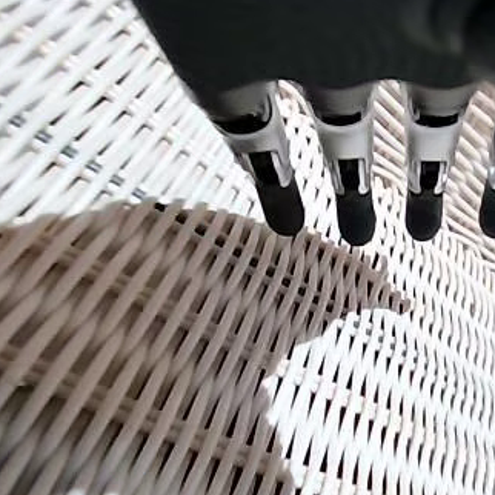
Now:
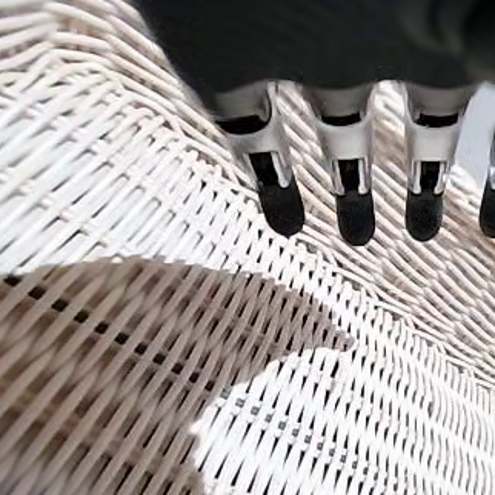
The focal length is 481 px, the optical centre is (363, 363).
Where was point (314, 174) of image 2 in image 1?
hidden
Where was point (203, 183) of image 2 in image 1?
hidden
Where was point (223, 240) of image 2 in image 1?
hidden
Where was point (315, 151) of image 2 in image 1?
hidden
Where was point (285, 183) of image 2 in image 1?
on the gripper
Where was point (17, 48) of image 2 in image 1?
out of view
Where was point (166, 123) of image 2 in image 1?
hidden
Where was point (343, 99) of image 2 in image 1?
on the gripper
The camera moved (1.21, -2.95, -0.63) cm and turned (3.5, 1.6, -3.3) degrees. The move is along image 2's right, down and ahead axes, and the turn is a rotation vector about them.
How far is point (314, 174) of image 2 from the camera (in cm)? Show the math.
Same point in image 1: hidden, so can't triangulate
Estimated depth ~ 19.4 cm
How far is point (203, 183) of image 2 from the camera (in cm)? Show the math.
Same point in image 1: hidden, so can't triangulate
Estimated depth ~ 18.0 cm
